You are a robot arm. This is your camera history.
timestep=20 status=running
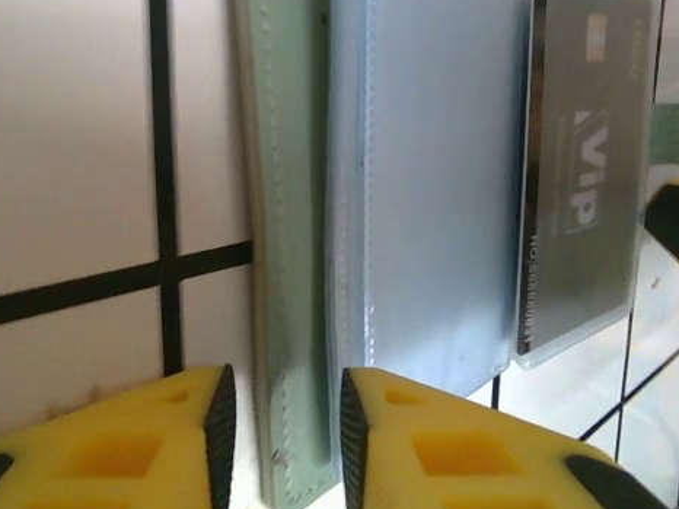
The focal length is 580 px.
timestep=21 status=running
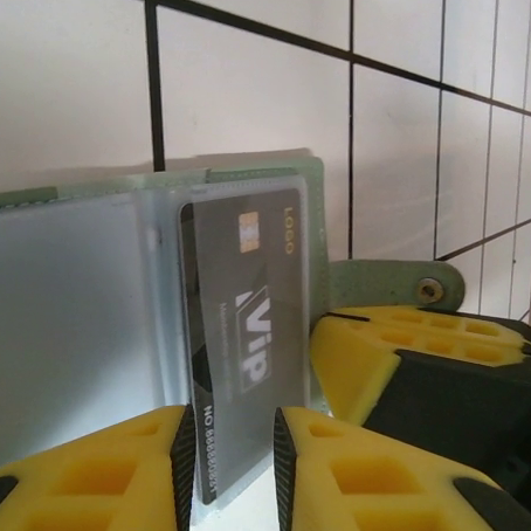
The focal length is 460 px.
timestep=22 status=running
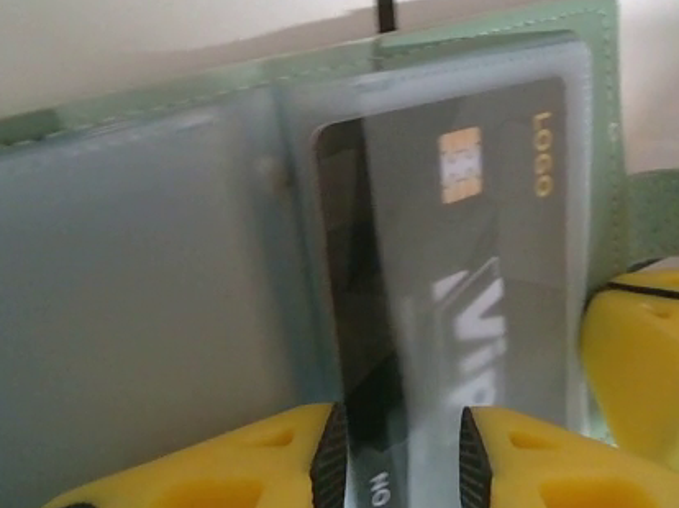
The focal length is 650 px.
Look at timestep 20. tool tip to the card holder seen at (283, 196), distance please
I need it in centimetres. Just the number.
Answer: 3.2
